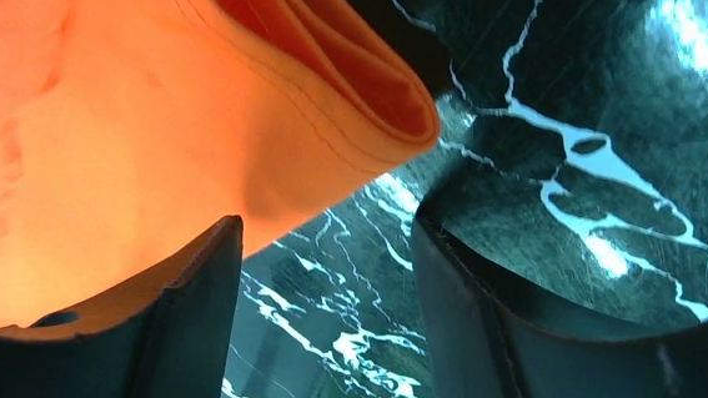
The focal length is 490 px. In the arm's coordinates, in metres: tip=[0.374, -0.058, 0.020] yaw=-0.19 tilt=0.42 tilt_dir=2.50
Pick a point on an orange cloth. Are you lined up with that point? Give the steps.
Orange cloth: pixel (146, 74)
Spot straight below the gripper: (338, 202)
Gap right in the image ≈ -0.054 m
Gap up in the image ≈ 0.043 m
Image right, in the arm's axes = (cos(yaw), sin(yaw)) = (cos(-0.19), sin(-0.19)) = (0.982, -0.189)
Image up, in the arm's axes = (-sin(yaw), cos(yaw)) = (0.189, 0.982)
Move = gap right × image right + gap up × image up = -0.054 × (0.982, -0.189) + 0.043 × (0.189, 0.982) = (-0.045, 0.052) m
Target = tip + move = (0.374, -0.058) + (-0.045, 0.052) = (0.329, -0.006) m
Length of the move = √((-0.045)² + 0.052²) = 0.069 m
Lined up (within 0.02 m)? 0.069 ≥ 0.02, so no
